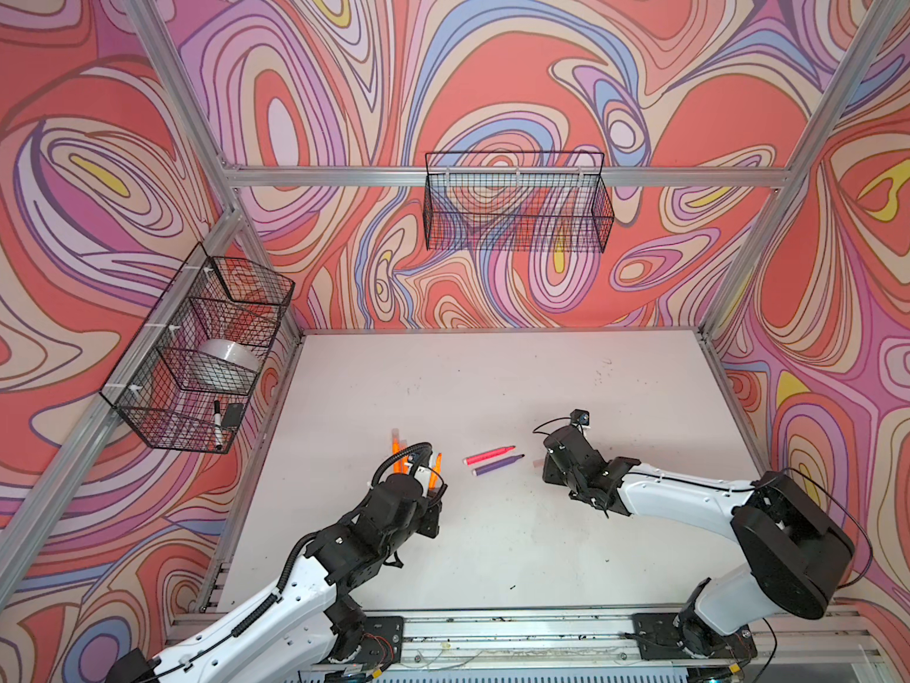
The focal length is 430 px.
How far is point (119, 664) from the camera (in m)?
0.42
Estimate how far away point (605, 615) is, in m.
0.78
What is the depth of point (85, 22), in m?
0.61
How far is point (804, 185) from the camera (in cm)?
92.2
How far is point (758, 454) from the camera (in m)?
1.04
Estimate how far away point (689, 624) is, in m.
0.66
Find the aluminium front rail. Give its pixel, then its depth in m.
(553, 637), 0.759 m
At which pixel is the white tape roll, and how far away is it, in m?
(230, 355), 0.747 m
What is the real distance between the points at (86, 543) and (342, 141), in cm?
81.8
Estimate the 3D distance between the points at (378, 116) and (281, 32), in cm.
19.8
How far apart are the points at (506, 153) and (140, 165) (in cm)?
66.3
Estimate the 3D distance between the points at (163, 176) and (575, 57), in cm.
77.6
